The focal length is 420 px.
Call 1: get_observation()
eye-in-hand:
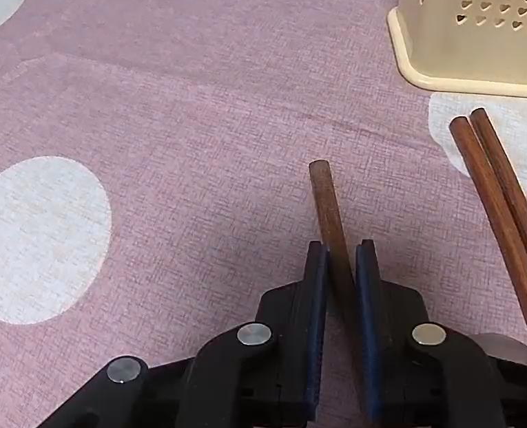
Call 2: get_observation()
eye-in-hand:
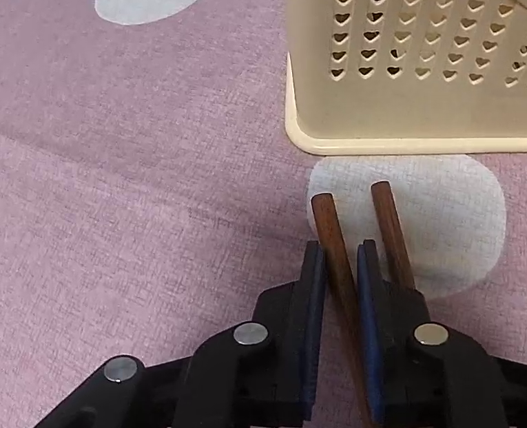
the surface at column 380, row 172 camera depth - 14.3 cm.
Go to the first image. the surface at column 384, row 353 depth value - 7.5 cm.
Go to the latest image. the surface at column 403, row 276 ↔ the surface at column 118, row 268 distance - 9.2 cm.
